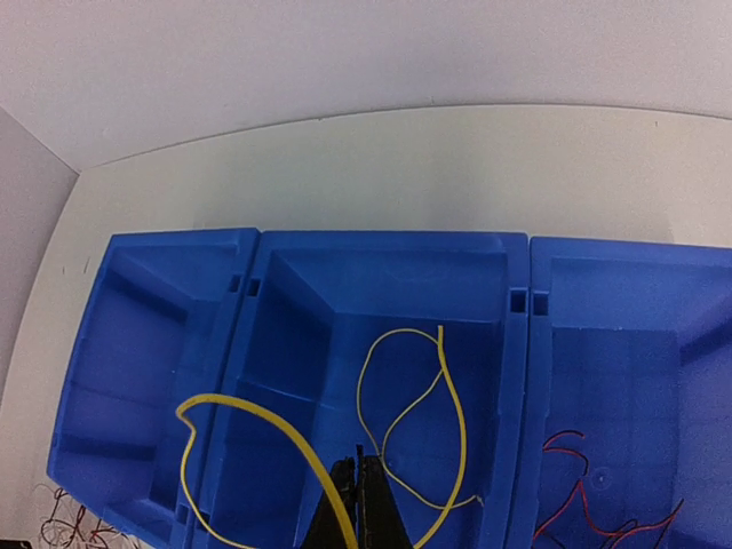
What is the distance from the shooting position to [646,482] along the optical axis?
0.650 ft

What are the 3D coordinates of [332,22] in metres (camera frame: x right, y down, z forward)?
(-0.024, -0.232, 0.310)

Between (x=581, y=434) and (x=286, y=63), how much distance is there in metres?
0.42

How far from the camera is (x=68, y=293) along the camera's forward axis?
44.1 centimetres

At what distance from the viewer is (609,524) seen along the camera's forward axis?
0.20 m

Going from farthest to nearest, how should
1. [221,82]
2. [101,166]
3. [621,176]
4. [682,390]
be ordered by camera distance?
[101,166] > [221,82] > [621,176] > [682,390]

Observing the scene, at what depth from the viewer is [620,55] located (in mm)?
276

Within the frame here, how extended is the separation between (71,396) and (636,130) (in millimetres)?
555

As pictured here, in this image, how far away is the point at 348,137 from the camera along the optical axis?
0.40 m

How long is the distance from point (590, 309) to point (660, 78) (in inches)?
10.85

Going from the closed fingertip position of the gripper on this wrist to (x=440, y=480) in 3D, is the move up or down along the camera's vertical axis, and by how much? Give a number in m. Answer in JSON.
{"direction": "down", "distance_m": 0.090}

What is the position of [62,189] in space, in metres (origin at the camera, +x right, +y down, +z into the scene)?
(-0.524, -0.152, 0.550)

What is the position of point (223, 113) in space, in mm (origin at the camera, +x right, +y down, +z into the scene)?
(-165, -198, 437)

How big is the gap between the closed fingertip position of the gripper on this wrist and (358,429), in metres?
0.19

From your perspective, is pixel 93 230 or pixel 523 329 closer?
pixel 523 329

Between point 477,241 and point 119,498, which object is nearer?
point 477,241

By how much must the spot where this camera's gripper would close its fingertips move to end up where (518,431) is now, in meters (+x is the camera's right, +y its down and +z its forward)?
(0.069, 0.015, 0.056)

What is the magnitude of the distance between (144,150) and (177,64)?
19.5 cm

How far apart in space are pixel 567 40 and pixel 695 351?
28.4 cm

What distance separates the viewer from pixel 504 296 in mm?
179

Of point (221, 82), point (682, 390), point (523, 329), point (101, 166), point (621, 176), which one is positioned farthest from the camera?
point (101, 166)

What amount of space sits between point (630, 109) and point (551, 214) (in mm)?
178

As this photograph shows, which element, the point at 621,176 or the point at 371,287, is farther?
the point at 621,176

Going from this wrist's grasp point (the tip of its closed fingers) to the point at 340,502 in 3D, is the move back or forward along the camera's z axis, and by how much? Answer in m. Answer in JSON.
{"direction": "back", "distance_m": 0.023}

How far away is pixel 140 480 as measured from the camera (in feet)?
0.93

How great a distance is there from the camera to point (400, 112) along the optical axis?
39.6 centimetres

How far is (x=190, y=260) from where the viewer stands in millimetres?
269
